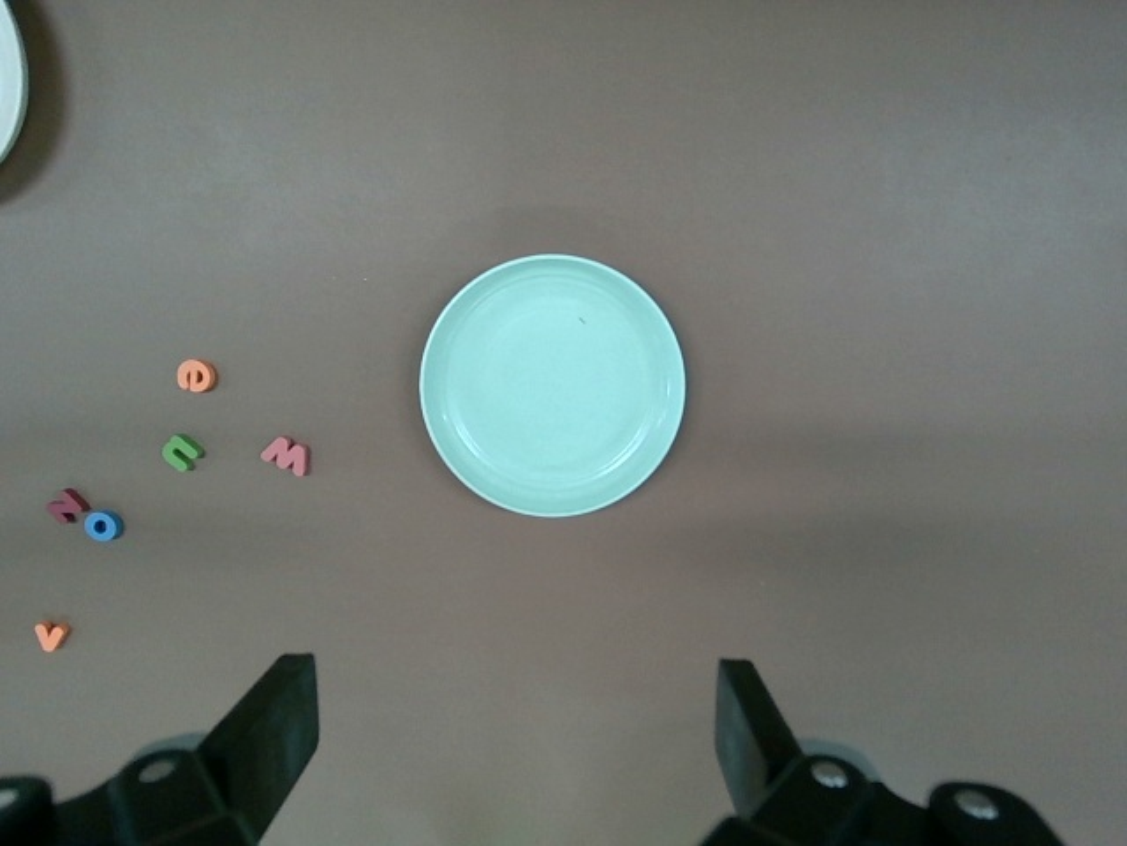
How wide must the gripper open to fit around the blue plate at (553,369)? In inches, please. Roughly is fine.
8 inches

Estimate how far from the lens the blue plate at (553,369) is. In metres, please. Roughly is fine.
0.53 metres

